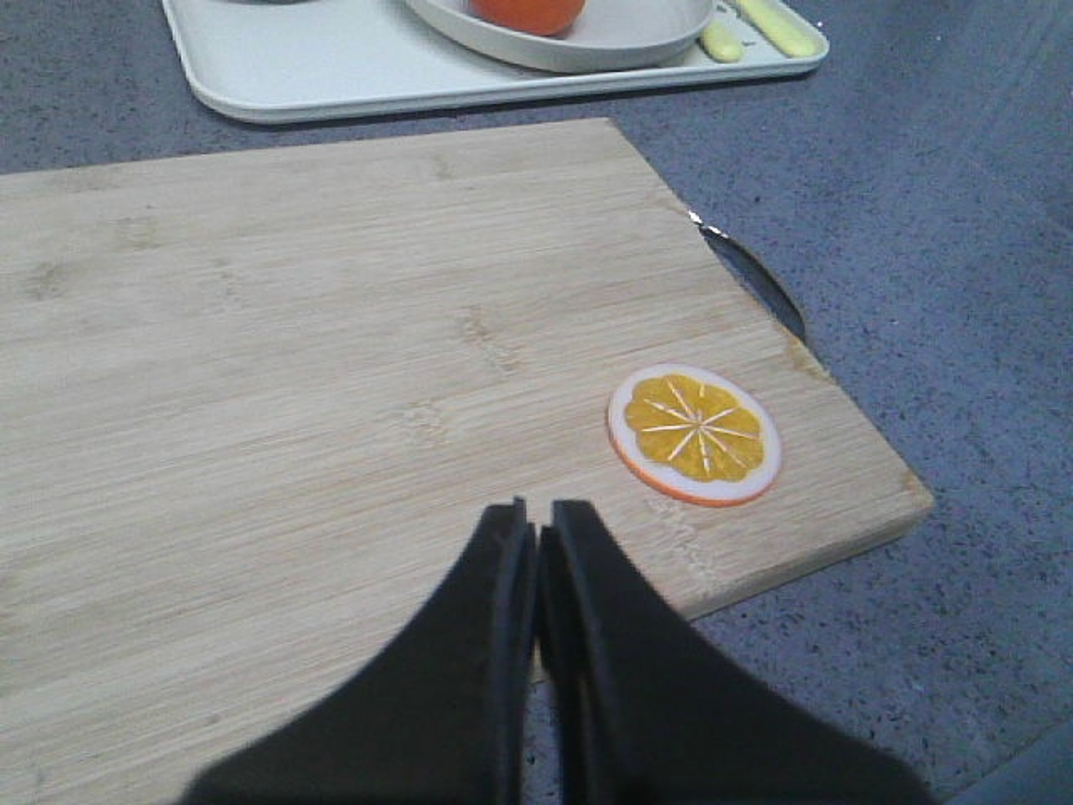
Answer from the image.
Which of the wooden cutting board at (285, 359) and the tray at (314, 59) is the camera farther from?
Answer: The tray.
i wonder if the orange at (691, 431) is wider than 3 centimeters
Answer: Yes.
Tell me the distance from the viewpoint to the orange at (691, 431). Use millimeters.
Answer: 270 millimeters.
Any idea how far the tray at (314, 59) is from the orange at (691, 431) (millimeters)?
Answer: 289 millimeters.
